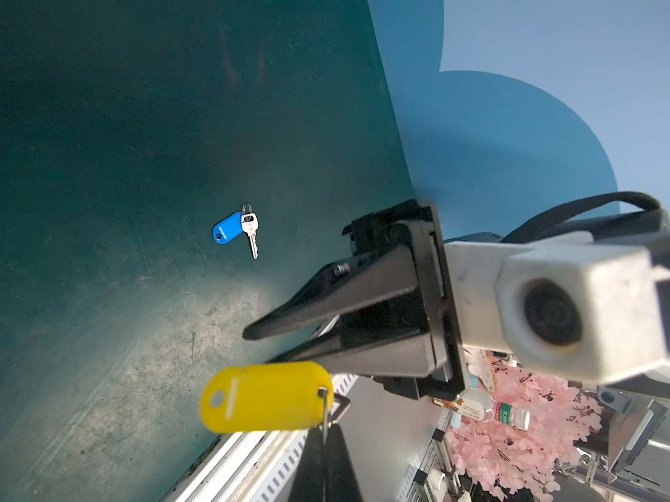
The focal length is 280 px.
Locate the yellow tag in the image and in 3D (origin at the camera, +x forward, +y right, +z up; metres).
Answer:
(266,398), at (0.109, -0.028, -0.057)

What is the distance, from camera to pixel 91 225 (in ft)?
0.78

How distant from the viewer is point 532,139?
548mm

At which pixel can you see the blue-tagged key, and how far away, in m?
[235,228], 0.336 m

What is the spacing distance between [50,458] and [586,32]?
78.7cm

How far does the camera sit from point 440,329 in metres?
0.14

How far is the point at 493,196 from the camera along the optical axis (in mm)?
628

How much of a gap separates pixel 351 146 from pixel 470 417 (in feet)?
2.12

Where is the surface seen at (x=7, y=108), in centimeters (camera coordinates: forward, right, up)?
(20.9, -24.3, 9.9)

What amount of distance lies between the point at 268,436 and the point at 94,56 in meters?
0.42

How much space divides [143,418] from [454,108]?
0.68 meters

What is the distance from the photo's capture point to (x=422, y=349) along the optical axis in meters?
0.14

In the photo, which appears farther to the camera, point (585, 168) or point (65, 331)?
point (585, 168)

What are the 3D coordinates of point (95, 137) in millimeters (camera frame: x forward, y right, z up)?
(245, -209, 91)

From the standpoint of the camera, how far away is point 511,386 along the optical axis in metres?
0.86

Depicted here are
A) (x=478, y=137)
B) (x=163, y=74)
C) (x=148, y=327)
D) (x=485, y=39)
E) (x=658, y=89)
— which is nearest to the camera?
(x=148, y=327)

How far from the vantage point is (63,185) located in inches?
8.97

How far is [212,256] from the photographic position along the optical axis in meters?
0.32

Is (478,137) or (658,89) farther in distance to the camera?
(478,137)
